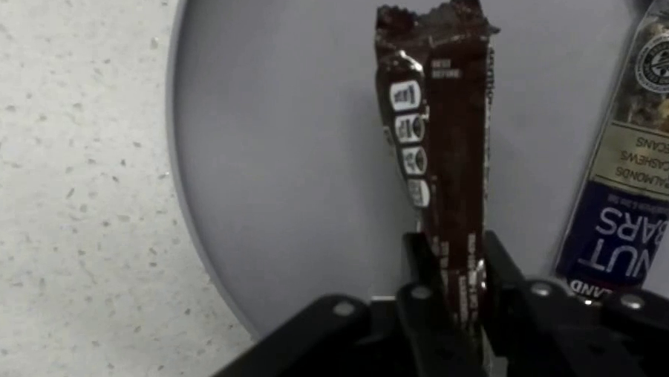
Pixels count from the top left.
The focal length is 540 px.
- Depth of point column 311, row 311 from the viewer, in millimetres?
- about 119 millimetres
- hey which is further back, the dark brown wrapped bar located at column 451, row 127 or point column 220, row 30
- point column 220, row 30
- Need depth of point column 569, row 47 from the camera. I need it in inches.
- about 8.2 inches
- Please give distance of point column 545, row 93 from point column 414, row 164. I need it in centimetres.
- about 10.8 centimetres
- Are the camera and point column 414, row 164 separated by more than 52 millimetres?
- yes
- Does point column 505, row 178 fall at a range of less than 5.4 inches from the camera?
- no
